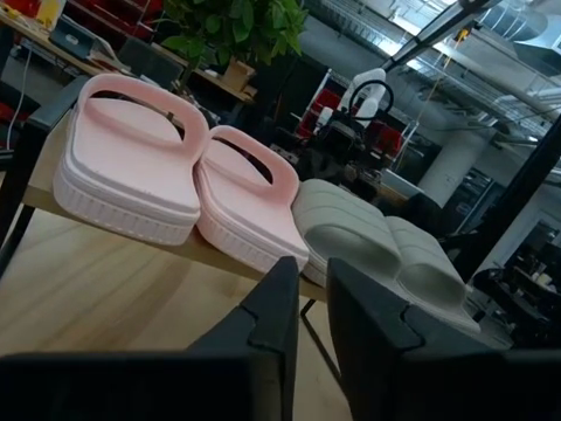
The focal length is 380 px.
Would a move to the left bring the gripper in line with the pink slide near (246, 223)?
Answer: Yes.
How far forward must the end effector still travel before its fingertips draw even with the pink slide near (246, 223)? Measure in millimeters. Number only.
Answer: 145
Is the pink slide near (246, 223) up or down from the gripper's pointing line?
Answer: down
